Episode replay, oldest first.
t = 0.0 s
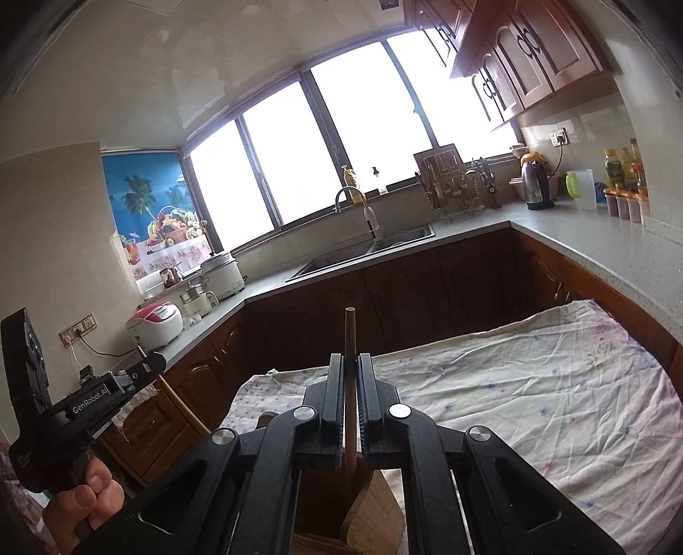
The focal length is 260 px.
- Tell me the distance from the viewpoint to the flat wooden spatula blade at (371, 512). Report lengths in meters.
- 0.14 meters
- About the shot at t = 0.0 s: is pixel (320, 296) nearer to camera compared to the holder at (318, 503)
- no
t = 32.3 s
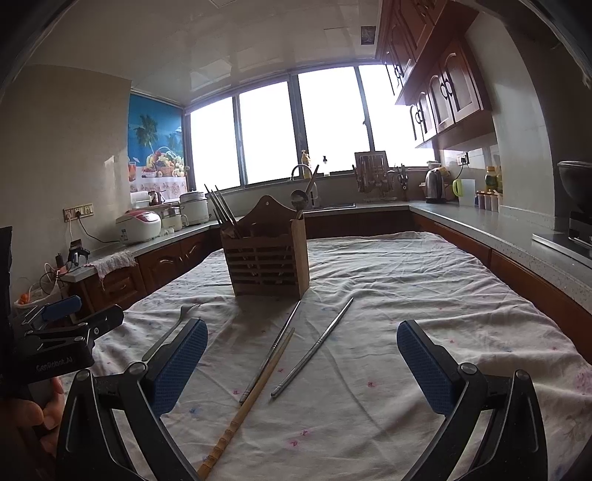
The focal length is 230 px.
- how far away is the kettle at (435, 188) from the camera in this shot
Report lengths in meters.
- 1.26 meters
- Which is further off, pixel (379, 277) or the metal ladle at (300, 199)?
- pixel (379, 277)
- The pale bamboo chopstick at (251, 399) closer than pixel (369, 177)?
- yes
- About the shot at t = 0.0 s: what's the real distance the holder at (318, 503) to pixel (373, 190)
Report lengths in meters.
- 1.72 meters
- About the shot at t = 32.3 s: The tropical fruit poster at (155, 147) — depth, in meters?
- 1.76 meters
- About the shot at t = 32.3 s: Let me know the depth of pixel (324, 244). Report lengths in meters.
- 0.71 meters
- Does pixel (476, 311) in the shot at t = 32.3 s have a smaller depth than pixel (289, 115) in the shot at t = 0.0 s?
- yes
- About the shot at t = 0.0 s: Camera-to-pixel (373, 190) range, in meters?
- 1.64 meters
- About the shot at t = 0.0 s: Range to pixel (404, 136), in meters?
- 1.55 meters
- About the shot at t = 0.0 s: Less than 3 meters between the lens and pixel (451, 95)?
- yes
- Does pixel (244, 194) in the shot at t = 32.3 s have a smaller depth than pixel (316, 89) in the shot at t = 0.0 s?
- no
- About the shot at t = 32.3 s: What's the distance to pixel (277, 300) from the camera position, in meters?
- 0.40 meters
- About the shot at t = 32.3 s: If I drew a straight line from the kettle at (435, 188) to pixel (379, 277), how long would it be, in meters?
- 1.19 meters
